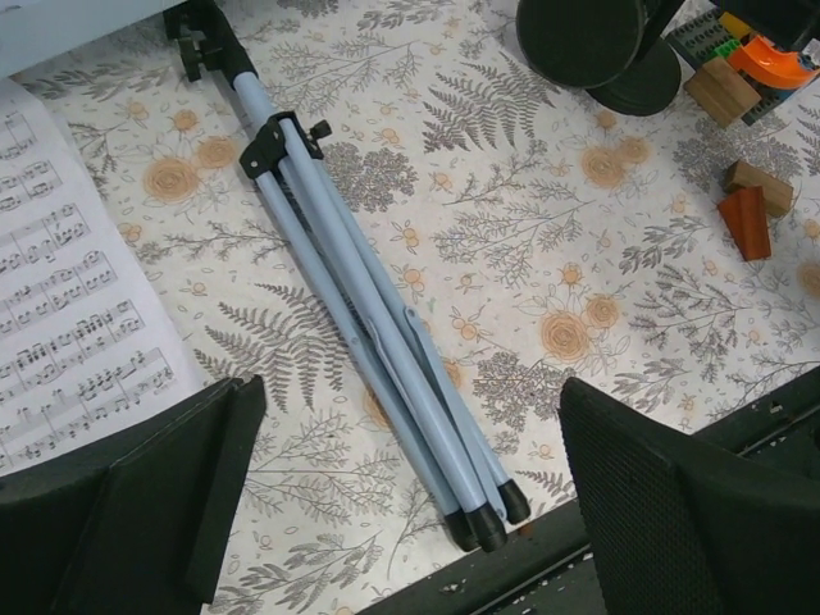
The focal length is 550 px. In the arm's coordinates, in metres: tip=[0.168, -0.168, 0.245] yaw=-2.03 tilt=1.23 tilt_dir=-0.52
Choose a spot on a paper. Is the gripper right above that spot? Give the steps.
Paper: at (27, 352)
Going straight down, the gripper lands at: (344, 463)
Offset right in the image ≈ -0.210 m
Offset up in the image ≈ 0.064 m
Image right, in the arm's axes = (cos(yaw), sin(yaw)) = (cos(-2.03), sin(-2.03)) = (-0.443, -0.896)
Image up, in the arm's axes = (-sin(yaw), cos(yaw)) = (0.896, -0.443)
Move = offset right × image right + offset up × image up = -0.210 × (-0.443, -0.896) + 0.064 × (0.896, -0.443) = (0.150, 0.160) m
Target = tip + move = (0.168, -0.168) + (0.150, 0.160) = (0.318, -0.008) m
Length of the move = √(0.150² + 0.160²) = 0.219 m
Lined up (within 0.02 m)? 0.219 ≥ 0.02, so no
